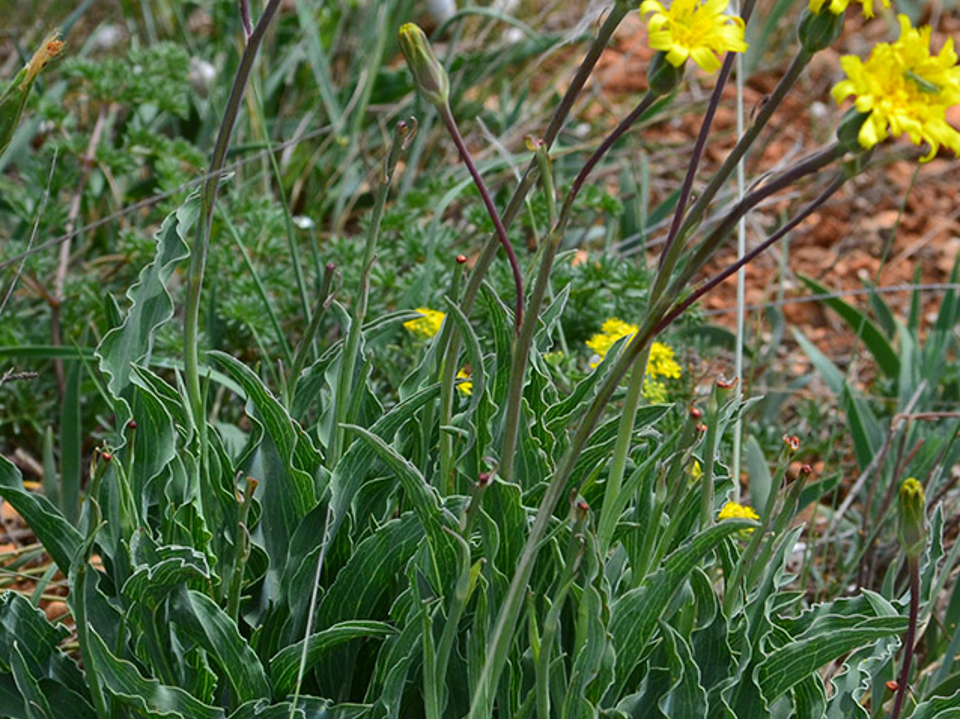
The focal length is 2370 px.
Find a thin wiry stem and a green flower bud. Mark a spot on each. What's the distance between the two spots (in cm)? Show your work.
Thin wiry stem: at (491, 214), depth ≈ 63.2 cm
Green flower bud: at (3, 118), depth ≈ 69.9 cm
Gap in the image plane ≈ 14.5 cm
Depth gap = 69.9 − 63.2 = 6.7 cm
Distance = √(gap in the image plane² + depth gap²) = √(14.5² + 6.7²) = 16.0 cm
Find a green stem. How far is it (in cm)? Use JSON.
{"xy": [224, 146], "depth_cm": 68.8}
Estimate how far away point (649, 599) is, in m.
0.700
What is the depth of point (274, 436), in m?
0.764
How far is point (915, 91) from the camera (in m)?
0.602
